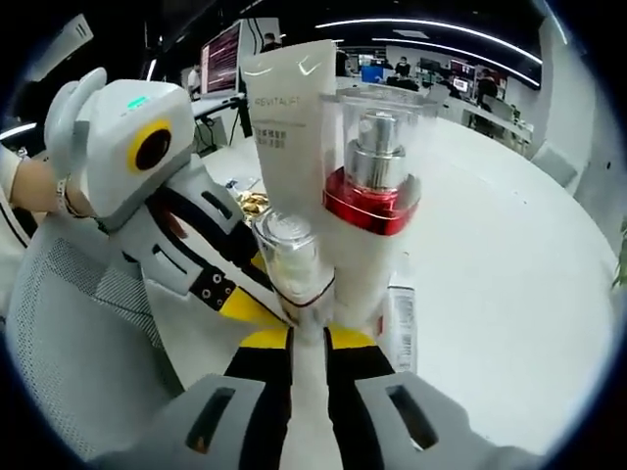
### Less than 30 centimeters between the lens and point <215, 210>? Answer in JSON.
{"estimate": true}

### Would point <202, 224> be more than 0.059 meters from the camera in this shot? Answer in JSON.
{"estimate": true}

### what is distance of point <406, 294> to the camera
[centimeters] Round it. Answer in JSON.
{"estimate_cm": 15}

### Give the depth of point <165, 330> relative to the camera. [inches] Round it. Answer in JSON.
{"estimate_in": 6}

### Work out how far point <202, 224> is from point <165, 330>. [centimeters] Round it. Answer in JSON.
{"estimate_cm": 14}

